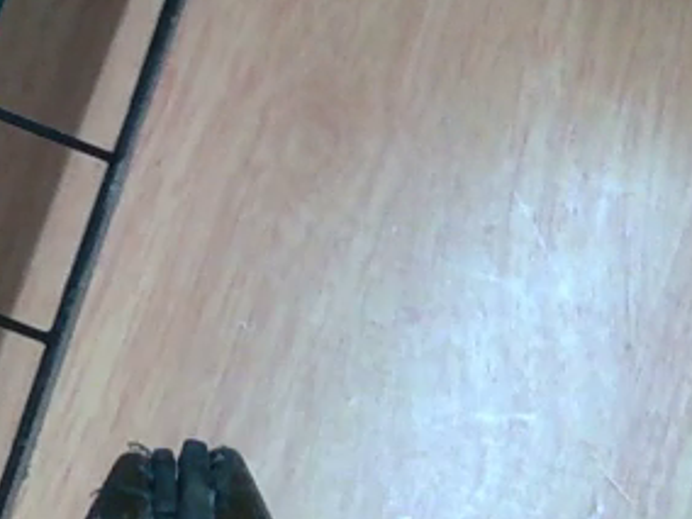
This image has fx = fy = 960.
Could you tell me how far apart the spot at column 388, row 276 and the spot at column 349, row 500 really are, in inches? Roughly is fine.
They're about 2 in apart.
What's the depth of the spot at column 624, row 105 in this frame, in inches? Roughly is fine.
I'd estimate 9 in.
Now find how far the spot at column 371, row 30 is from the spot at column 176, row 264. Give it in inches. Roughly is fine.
Somewhere around 3 in.
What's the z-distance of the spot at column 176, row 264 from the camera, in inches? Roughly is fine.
It's roughly 8 in from the lens.
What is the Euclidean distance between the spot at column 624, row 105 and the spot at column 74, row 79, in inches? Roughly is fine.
5 in or so.
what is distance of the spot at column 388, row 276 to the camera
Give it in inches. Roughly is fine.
Looks like 8 in.
